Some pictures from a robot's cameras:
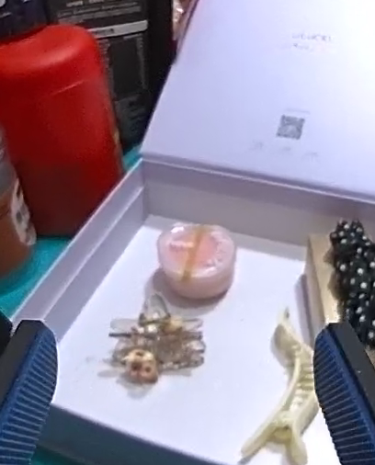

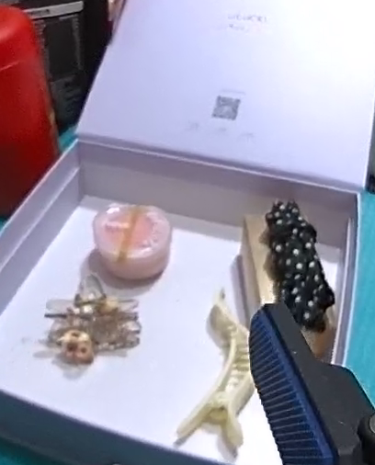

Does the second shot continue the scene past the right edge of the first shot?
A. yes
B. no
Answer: A. yes
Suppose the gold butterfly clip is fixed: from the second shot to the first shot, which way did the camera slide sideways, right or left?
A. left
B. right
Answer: A. left
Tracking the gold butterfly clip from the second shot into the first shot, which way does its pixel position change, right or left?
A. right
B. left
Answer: A. right
